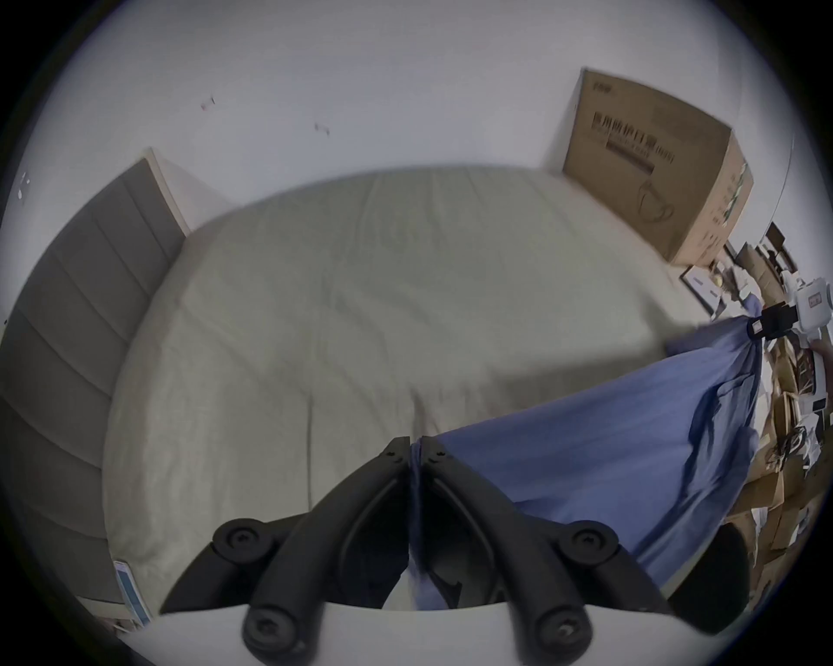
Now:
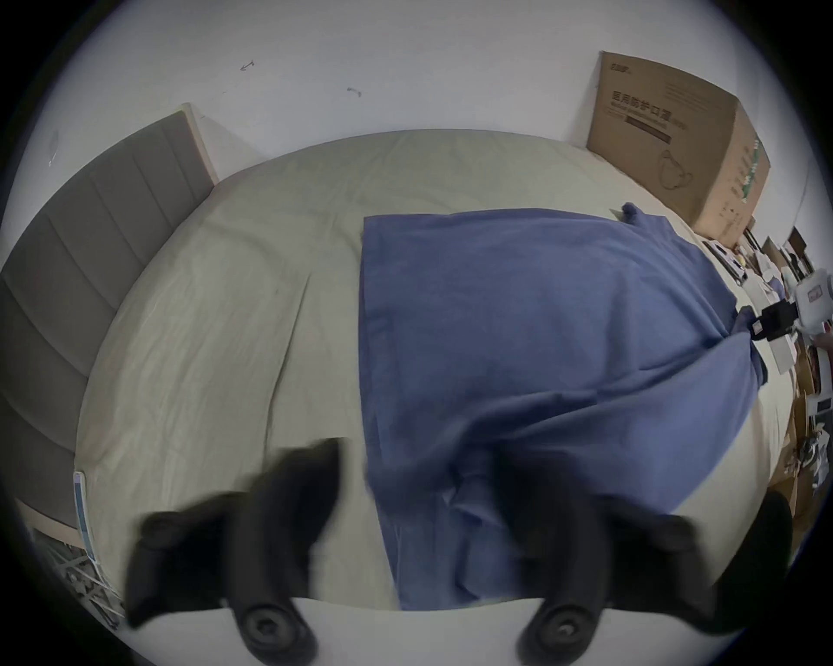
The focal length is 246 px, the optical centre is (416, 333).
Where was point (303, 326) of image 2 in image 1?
[313, 471]
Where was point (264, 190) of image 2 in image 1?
[237, 266]
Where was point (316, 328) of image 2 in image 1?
[324, 474]
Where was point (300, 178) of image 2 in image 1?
[272, 255]
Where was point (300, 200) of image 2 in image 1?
[276, 297]
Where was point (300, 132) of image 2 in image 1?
[268, 177]
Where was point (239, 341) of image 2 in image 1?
[259, 478]
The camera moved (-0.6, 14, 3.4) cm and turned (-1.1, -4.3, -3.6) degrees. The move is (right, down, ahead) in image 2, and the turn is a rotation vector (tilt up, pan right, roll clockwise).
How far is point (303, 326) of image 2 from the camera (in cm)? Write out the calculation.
In image 1: (313, 471)
Lens distortion: too large to triangulate
Depth by eye ≈ 19.4 cm
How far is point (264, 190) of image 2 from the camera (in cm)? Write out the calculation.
In image 1: (237, 266)
Lens distortion: too large to triangulate
Depth by eye ≈ 41.2 cm
